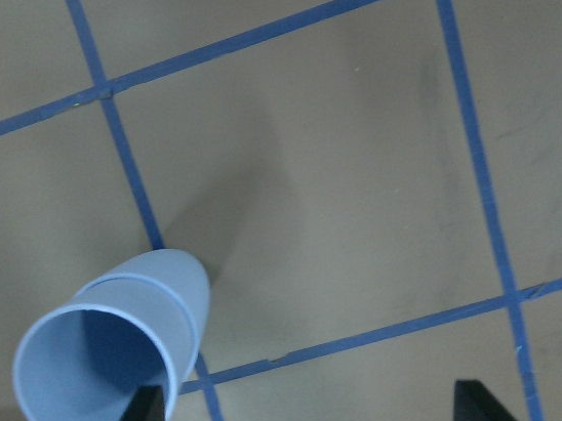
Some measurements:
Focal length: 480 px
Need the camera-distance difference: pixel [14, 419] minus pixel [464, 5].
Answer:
Pixel [14, 419] is farther from the camera than pixel [464, 5] by 72 mm.
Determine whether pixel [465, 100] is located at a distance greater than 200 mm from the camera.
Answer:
yes
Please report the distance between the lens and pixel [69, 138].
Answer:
By my estimate, pixel [69, 138] is 347 mm from the camera.
